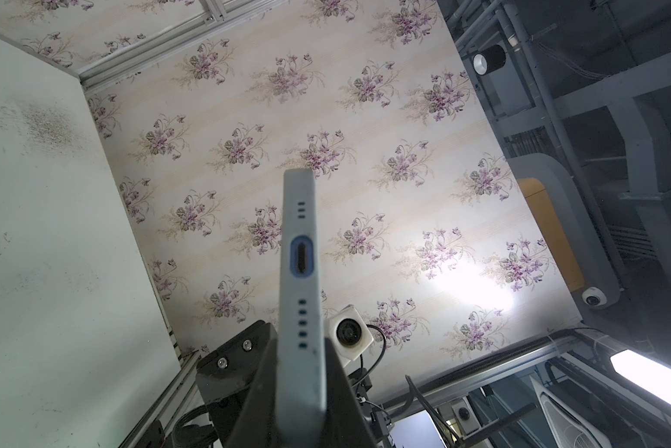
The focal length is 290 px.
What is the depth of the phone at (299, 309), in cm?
6.9
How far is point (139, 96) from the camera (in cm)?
79.8
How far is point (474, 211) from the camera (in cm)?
76.3
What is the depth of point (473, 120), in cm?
77.3
